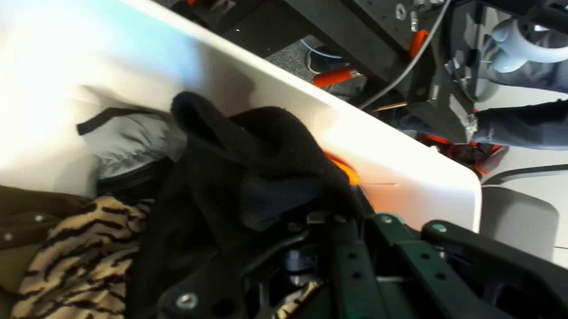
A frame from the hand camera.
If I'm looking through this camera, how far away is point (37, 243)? 186 mm
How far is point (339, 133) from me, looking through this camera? 233 mm
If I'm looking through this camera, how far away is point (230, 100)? 200 mm
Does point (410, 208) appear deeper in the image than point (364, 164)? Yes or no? Yes
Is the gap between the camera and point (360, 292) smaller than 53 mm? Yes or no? No
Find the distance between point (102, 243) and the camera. 199 mm
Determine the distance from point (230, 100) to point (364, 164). 156 mm
